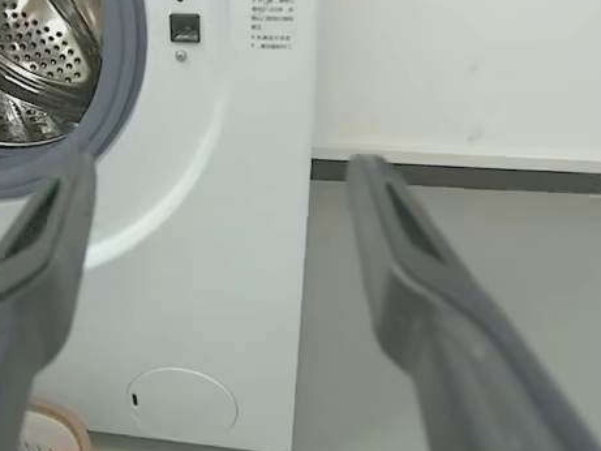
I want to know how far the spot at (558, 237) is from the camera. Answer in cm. Its depth is about 109.3 centimetres.
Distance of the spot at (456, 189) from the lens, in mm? It's about 1195 millimetres away.
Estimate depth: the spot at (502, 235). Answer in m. Roughly 1.090 metres.
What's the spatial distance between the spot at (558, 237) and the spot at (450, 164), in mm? I'd say 203 millimetres.
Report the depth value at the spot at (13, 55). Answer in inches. That's 33.5 inches.
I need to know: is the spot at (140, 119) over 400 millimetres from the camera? Yep.
